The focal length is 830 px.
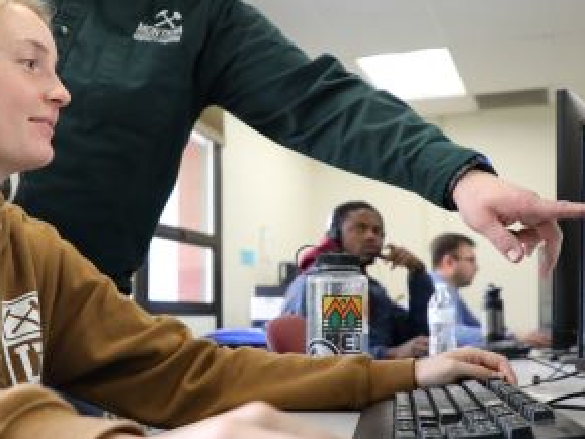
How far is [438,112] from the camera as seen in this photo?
6.43 meters

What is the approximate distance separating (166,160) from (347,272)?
36cm

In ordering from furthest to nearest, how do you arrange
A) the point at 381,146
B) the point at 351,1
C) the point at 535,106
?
the point at 535,106, the point at 351,1, the point at 381,146

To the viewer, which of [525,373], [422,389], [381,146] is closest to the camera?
[422,389]

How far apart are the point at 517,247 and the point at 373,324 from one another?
197 centimetres

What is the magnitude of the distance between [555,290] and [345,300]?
405 millimetres

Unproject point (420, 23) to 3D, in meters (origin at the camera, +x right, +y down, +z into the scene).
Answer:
(0.67, -1.04, 4.44)

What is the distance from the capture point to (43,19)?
1.10 m

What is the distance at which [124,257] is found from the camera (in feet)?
4.49

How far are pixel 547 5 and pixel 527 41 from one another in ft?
1.81

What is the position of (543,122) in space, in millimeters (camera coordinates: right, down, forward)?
(1888, -740, 6491)

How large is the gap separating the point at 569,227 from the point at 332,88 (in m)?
0.44

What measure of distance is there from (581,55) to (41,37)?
15.1 feet

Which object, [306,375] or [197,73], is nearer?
[306,375]

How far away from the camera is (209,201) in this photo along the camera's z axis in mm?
5246

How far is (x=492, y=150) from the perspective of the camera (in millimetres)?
6532

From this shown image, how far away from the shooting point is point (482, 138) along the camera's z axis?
6.57 meters

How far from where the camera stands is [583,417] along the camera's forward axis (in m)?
1.01

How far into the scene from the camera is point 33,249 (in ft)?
3.27

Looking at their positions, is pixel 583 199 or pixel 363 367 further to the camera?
pixel 583 199

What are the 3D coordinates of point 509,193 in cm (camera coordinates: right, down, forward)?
(26, -3, 104)

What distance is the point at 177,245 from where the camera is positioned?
4.87 metres

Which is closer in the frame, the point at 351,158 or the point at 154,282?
the point at 351,158
